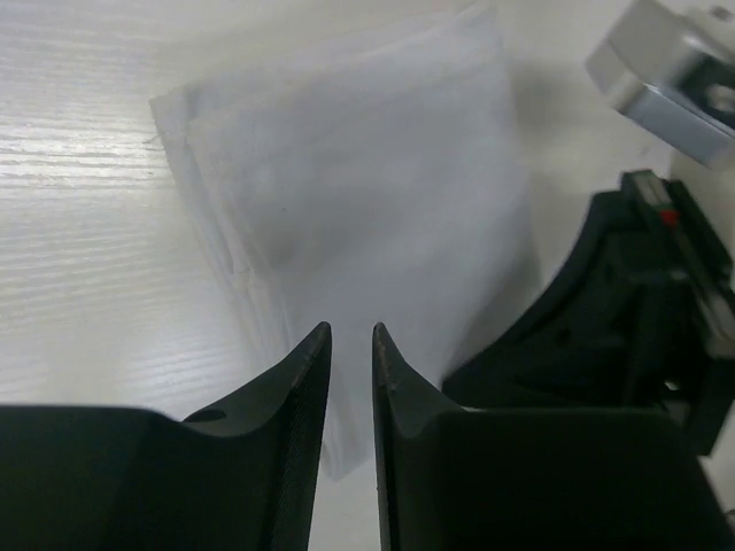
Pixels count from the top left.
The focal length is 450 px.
Q: How far is the surface at (4, 328) located from the surface at (258, 94), in inches?
A: Approximately 5.7 inches.
Q: As seen in the photo, which lies farther from the camera: the surface at (258, 94) or the surface at (430, 185)?
A: The surface at (430, 185).
Q: Straight-line distance, the surface at (302, 88) to the surface at (430, 185), in inches?
A: Approximately 3.1 inches.
Q: Work out how much farther the surface at (557, 32) lies from the camera than the surface at (302, 88) does. (Unit: inches)
A: Approximately 1.4 inches.
